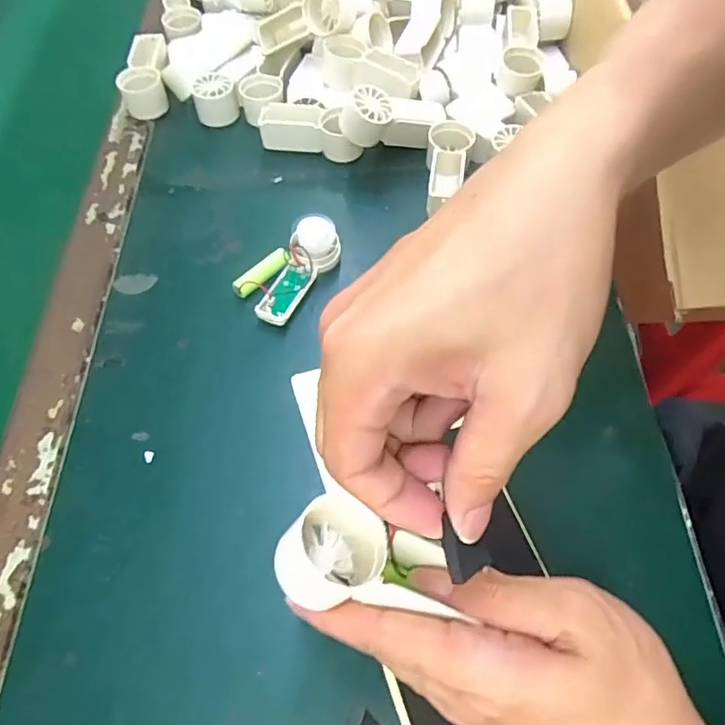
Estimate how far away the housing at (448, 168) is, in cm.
48.0
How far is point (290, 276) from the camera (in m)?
0.410
